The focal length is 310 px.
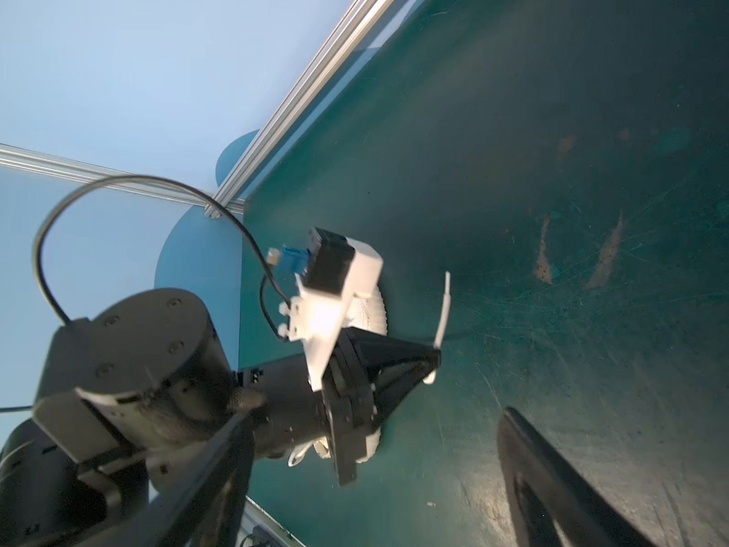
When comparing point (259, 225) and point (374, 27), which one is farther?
point (259, 225)

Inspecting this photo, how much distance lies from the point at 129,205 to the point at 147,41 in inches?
17.97

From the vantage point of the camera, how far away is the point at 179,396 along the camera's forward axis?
0.512 ft

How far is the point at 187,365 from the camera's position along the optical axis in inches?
5.93

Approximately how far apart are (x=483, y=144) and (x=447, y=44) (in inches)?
5.79

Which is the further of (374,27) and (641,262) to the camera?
(374,27)

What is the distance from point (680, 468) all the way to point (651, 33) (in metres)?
0.286

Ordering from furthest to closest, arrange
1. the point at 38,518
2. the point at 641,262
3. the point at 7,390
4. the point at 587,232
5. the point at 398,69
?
1. the point at 7,390
2. the point at 398,69
3. the point at 587,232
4. the point at 641,262
5. the point at 38,518

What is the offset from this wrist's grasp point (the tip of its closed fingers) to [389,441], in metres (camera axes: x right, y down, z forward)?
(0.031, 0.151, 0.298)

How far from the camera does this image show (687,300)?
0.653 ft

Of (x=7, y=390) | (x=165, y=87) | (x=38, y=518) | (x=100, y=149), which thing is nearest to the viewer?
(x=38, y=518)

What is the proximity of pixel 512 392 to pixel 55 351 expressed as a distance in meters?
0.316

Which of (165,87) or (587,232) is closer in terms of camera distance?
(587,232)

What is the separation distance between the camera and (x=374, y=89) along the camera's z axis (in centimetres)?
47.0

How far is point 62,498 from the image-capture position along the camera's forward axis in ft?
0.539

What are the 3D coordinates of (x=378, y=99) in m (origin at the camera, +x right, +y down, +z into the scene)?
(0.022, -0.255, 0.461)

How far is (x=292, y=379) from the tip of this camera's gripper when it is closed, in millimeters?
122

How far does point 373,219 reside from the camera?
0.449m

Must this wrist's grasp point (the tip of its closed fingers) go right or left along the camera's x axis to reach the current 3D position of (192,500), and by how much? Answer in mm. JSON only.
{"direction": "left", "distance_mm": 40}

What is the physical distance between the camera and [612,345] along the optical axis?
229 mm

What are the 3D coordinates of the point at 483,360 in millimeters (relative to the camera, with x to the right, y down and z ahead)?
(117, 78, 306)

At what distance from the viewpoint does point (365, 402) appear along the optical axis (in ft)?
0.669

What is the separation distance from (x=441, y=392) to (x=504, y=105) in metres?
0.290

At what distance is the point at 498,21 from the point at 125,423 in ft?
1.461

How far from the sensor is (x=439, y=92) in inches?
14.52

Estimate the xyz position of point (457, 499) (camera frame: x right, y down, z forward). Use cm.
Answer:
(9.3, 20.9, 32.0)

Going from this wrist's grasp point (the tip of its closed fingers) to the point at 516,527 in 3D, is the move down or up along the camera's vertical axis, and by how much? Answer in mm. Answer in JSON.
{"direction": "down", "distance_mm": 21}
